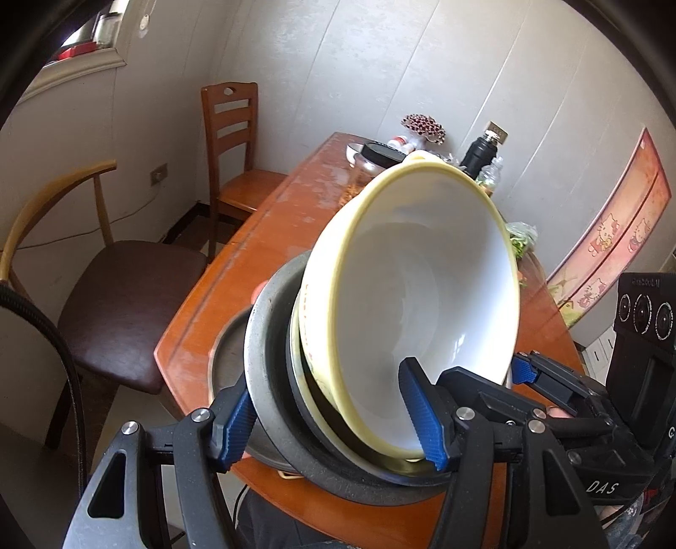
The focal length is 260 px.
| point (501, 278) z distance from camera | 11.6 cm |
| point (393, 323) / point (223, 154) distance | 137.8 cm |
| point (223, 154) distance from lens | 111.4 cm |
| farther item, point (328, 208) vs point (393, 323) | point (328, 208) |
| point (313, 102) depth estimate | 94.1 cm |
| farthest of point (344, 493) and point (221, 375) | point (221, 375) |
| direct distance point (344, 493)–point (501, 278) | 12.5 cm |
